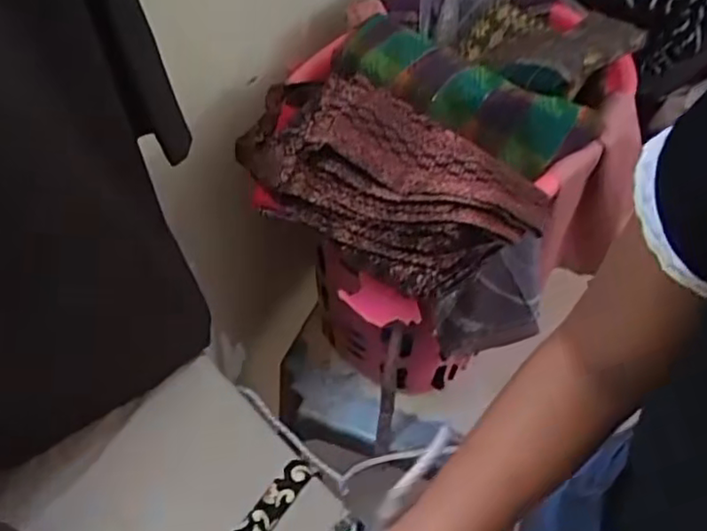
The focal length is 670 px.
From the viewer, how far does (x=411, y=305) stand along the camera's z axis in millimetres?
668

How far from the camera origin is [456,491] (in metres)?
0.40

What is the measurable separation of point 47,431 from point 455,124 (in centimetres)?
51.0

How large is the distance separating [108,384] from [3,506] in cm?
15.7

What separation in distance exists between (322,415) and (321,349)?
109 mm

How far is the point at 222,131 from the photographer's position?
866mm

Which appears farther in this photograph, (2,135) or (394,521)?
(2,135)

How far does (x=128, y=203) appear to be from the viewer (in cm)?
53.2

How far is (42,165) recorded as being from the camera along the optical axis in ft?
1.55

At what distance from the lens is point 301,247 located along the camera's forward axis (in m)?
1.15

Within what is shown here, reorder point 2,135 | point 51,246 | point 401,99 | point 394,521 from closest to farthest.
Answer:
point 394,521
point 2,135
point 51,246
point 401,99

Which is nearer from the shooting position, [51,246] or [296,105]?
[51,246]

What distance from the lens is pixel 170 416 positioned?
59.4cm

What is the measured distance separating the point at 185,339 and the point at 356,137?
257 mm

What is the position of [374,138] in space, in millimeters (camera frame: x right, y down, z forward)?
(20, -121, 635)

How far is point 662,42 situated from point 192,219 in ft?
2.43

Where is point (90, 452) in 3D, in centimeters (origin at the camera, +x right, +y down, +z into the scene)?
(-22.0, 15.7, 56.2)

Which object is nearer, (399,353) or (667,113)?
(399,353)

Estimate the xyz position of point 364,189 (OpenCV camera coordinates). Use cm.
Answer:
(1.0, -6.8, 60.4)

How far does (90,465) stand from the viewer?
0.56 metres

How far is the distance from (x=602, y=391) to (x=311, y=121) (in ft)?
1.29

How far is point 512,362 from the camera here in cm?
99.1

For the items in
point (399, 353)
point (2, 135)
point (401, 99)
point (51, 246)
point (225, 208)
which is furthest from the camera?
point (225, 208)
